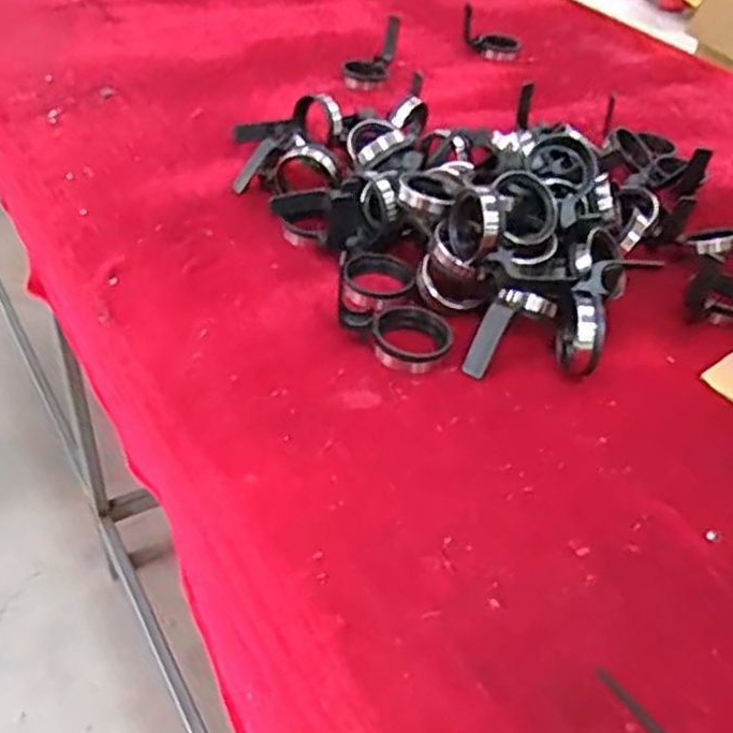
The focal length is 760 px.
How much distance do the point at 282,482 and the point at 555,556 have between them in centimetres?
20.1

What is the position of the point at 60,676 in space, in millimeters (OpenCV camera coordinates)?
(-441, 448, 1094)

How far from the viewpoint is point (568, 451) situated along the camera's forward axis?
614 millimetres

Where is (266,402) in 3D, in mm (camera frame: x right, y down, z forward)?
(-80, 29, 611)

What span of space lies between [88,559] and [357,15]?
103.6 cm

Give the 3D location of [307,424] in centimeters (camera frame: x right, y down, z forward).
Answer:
(-4.6, 4.5, 59.6)

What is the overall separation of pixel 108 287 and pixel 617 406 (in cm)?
46.3

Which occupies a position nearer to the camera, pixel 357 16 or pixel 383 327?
pixel 383 327

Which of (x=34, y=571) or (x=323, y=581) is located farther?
(x=34, y=571)

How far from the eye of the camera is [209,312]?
0.685 m

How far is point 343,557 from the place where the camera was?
0.514m

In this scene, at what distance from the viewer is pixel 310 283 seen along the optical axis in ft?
2.457

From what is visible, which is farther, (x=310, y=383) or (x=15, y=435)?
(x=15, y=435)

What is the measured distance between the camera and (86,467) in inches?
44.08

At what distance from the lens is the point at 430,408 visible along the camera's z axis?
63.1cm

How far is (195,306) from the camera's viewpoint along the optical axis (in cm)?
68.8

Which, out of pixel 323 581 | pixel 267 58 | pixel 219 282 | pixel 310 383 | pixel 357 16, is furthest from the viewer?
pixel 357 16

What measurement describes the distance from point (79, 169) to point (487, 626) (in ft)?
2.150

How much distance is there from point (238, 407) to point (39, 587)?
0.755 meters

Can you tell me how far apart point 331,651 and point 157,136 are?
2.254 feet

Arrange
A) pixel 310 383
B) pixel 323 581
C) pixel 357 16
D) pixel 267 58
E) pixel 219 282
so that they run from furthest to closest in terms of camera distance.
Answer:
pixel 357 16 > pixel 267 58 > pixel 219 282 > pixel 310 383 > pixel 323 581

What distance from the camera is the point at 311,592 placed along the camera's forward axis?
1.614 ft

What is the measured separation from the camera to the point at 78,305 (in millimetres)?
675
